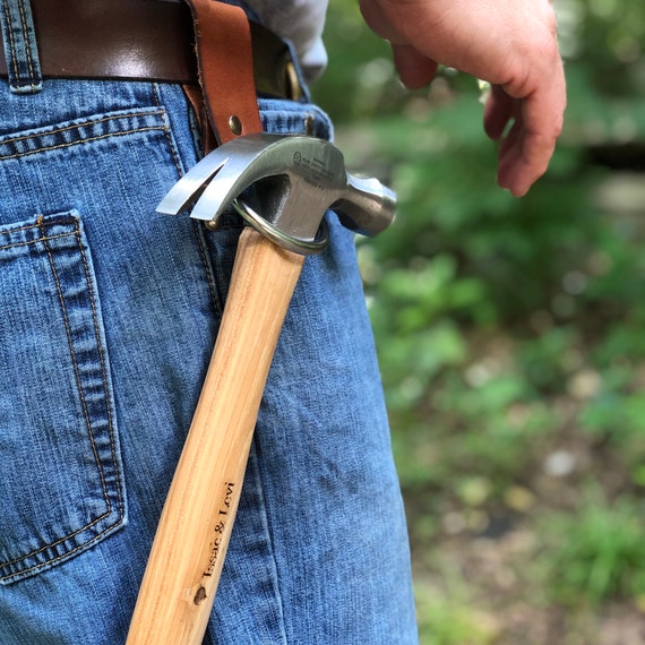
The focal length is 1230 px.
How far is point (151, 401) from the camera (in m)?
0.666
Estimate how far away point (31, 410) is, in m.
0.651
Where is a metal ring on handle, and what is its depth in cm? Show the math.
Pixel: (282, 234)
Endpoints: (233, 206), (325, 248)
Span in pixels = sqrt((325 - 233)**2 + (248 - 206)**2) = 101 px
Physical span ~ 5.3 cm
Distance = focal length * physical span / span in pixels = 1230 * 5.3 / 101 = 64.5 cm
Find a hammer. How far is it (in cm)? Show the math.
Pixel: (241, 351)
Endpoints: (164, 641), (300, 138)
Span in pixels = sqrt((300 - 164)**2 + (641 - 138)**2) = 521 px
Physical span ~ 27.6 cm
Distance = focal length * physical span / span in pixels = 1230 * 27.6 / 521 = 65.2 cm
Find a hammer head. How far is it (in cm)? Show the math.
Pixel: (282, 188)
Endpoints: (182, 177), (395, 199)
Span in pixels = sqrt((395 - 182)**2 + (199 - 177)**2) = 214 px
Physical span ~ 11.6 cm
Distance = focal length * physical span / span in pixels = 1230 * 11.6 / 214 = 66.7 cm
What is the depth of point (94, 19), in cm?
64.6
